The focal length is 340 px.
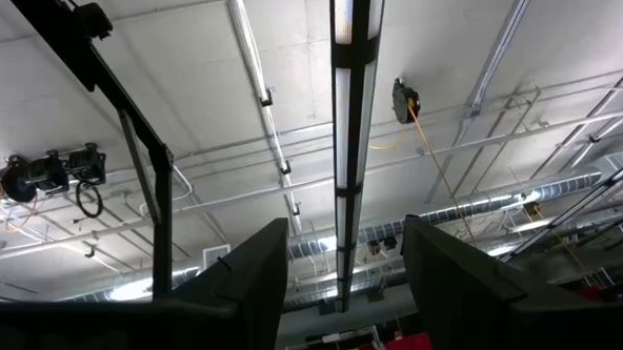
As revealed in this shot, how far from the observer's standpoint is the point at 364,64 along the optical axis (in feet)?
4.405

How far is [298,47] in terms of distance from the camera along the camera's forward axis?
6.676ft

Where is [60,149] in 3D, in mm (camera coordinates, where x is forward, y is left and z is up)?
(2332, 1735, 175)

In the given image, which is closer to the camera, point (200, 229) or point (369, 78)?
point (369, 78)

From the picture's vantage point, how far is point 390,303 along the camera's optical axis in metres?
5.047

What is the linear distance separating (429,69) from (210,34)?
1.459 metres

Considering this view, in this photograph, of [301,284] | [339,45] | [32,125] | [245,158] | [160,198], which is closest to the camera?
[160,198]

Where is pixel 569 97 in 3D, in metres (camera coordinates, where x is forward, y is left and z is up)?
(2.891, -2.219, 0.669)

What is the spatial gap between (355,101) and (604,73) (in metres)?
2.517

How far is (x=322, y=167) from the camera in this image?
3.053 m

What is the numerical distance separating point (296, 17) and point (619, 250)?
5.945 metres

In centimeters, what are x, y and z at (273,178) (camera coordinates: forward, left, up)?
(307.6, 34.6, -2.8)

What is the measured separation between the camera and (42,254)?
128.55 inches

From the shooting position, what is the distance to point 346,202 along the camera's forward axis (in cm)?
220.5

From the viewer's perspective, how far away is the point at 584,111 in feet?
10.176

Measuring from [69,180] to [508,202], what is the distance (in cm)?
445.6

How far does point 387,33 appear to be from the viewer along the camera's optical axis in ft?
6.766

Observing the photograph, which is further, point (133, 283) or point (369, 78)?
point (133, 283)

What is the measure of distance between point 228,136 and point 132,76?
0.767 meters

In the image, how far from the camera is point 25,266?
3.370 m

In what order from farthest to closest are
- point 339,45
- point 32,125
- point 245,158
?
point 245,158 → point 32,125 → point 339,45

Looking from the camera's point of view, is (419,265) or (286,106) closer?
(419,265)

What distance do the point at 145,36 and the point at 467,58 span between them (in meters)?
2.034
